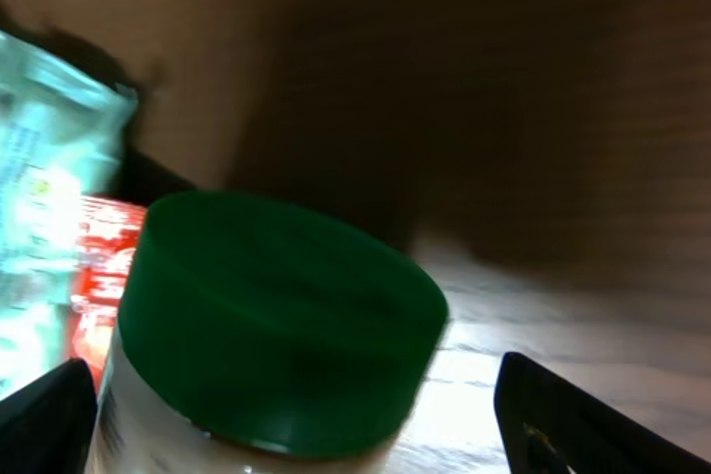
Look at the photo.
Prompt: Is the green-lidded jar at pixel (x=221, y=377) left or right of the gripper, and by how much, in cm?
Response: Left 1.0 cm.

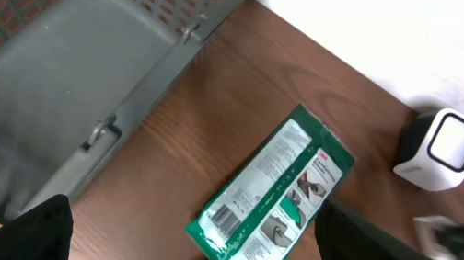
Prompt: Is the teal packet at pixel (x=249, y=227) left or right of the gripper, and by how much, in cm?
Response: Right 7.4 cm.

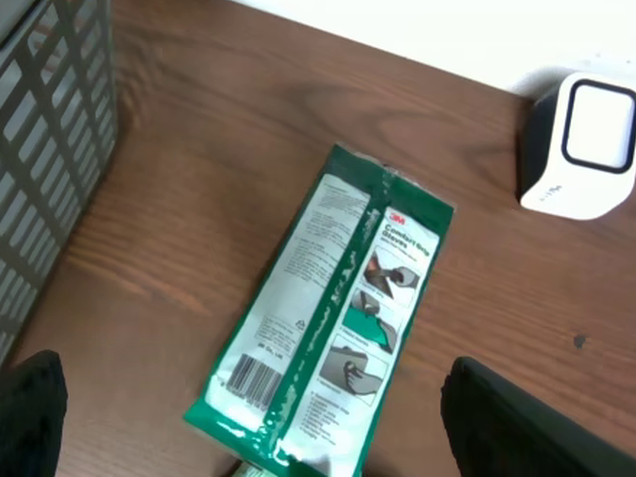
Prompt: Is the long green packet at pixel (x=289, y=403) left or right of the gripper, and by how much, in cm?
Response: Right 2.4 cm.

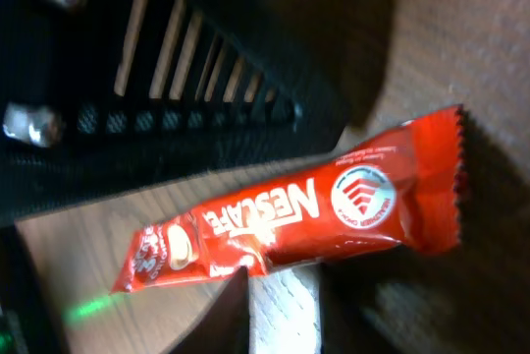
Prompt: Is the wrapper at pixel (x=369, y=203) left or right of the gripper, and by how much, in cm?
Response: Right 2.2 cm.

